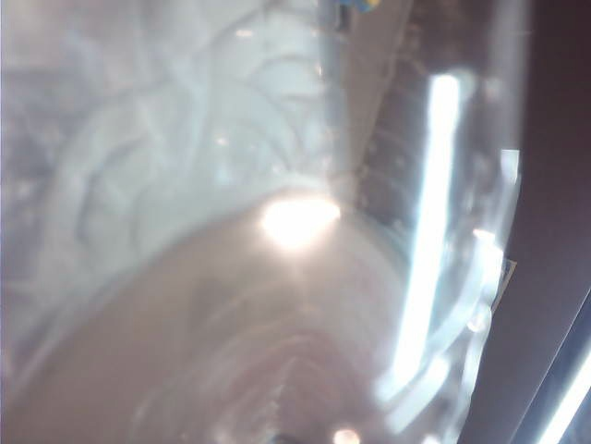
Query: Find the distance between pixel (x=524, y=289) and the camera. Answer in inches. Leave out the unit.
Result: 20.2
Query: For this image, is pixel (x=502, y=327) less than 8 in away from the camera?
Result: No.
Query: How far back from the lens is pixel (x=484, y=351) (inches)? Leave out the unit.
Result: 21.3
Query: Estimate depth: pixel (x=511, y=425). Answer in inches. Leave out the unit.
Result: 21.3
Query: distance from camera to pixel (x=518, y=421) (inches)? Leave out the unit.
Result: 21.1
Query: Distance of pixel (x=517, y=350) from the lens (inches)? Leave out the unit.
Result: 20.7
